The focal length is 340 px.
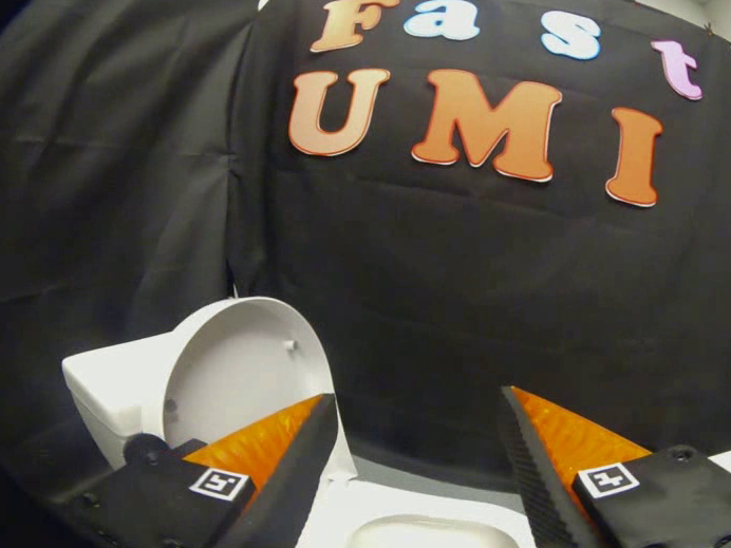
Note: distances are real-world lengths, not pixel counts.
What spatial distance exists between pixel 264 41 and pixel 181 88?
0.496 meters

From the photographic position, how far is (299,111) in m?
1.146

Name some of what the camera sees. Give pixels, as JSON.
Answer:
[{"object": "white tank", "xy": [111, 389]}]

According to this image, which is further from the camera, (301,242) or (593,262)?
(301,242)

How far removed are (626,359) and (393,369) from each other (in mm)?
798

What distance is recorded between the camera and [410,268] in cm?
106.1

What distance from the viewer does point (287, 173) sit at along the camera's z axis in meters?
1.199

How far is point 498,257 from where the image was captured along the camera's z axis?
95.3cm

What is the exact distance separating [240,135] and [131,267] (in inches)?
29.41

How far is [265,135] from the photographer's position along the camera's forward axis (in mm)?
1216

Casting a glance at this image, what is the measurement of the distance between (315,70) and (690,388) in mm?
1996

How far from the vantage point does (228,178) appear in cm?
129.6

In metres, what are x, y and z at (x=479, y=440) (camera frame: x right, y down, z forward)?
(0.382, 0.714, 1.055)

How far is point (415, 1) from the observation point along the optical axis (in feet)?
2.951

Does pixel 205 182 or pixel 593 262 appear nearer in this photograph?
pixel 593 262

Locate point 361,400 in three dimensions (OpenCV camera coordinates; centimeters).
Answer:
(-3.0, 55.2, 121.5)

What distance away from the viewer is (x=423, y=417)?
1.127 meters
